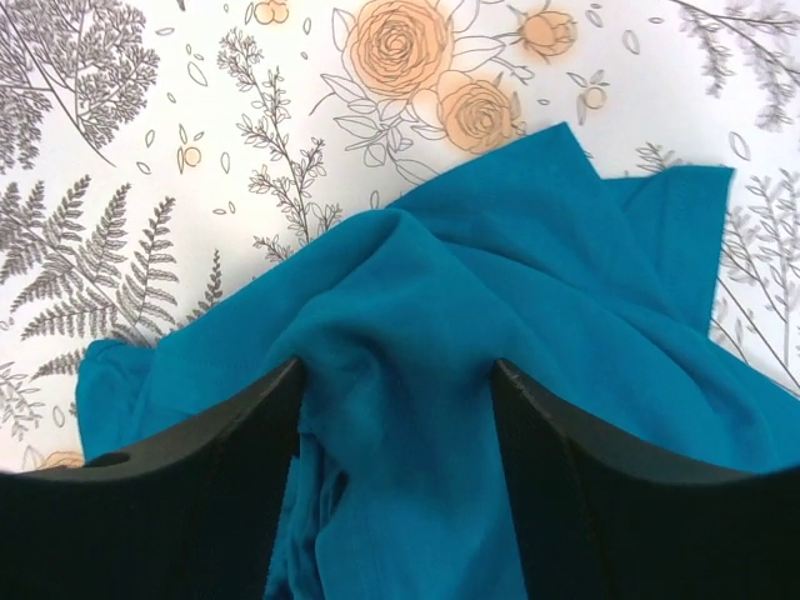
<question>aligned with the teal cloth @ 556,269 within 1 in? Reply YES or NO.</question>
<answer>NO</answer>
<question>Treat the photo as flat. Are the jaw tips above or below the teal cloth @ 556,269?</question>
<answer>below</answer>
